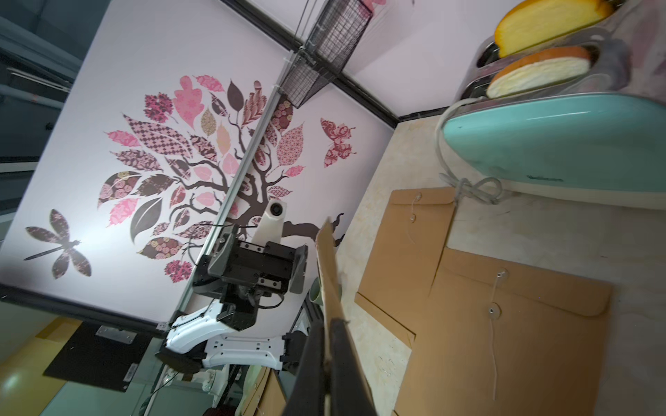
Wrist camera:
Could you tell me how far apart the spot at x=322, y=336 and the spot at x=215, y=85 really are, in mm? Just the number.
860
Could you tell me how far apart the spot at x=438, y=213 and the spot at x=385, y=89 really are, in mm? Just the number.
472
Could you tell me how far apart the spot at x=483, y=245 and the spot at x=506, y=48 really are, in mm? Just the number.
296
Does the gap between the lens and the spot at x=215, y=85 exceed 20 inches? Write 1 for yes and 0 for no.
1
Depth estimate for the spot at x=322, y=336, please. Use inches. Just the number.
3.3
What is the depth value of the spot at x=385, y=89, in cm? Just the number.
81.1
